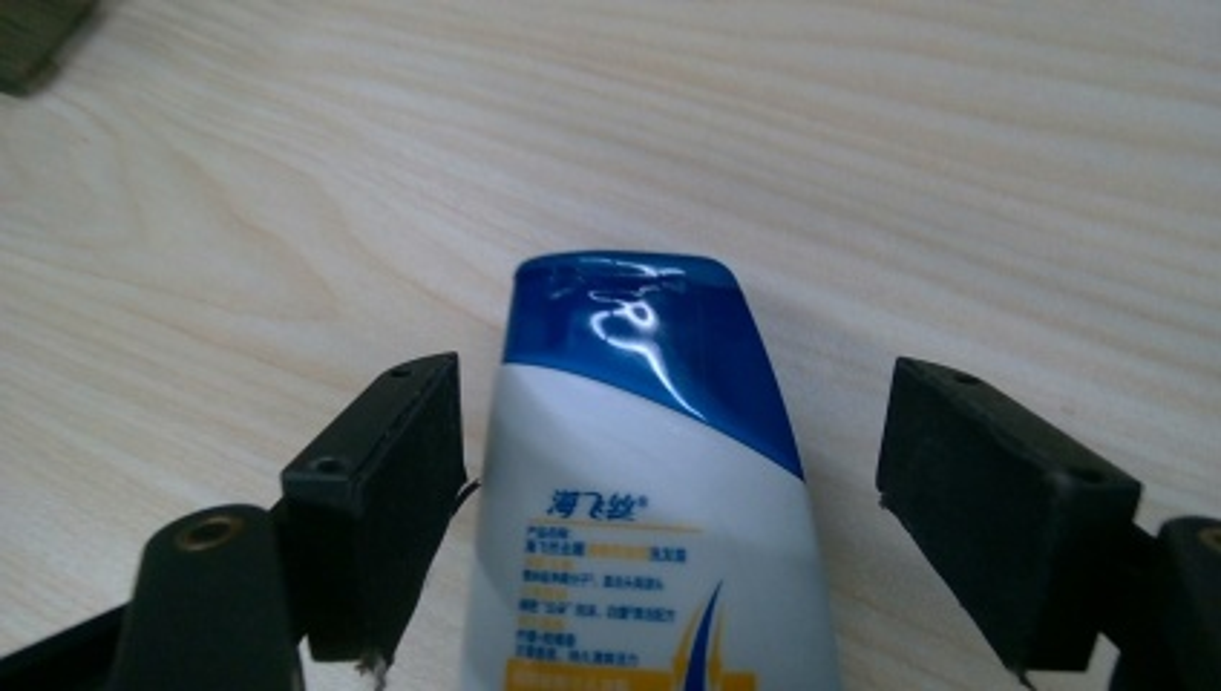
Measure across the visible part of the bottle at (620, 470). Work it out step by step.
True span ~ 4.8 cm
Edges: (485, 470), (802, 470)
Apparent span = 802 - 485 = 317 px
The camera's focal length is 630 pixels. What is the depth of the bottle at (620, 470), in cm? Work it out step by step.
Depth = focal length * true span / apparent span = 630 * 4.8 / 317 = 9.5 cm
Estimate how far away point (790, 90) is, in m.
0.151
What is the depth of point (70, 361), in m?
0.146
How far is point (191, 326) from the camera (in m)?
0.146
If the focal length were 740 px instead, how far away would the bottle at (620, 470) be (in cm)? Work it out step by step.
Depth = focal length * true span / apparent span = 740 * 4.8 / 317 = 11.2 cm
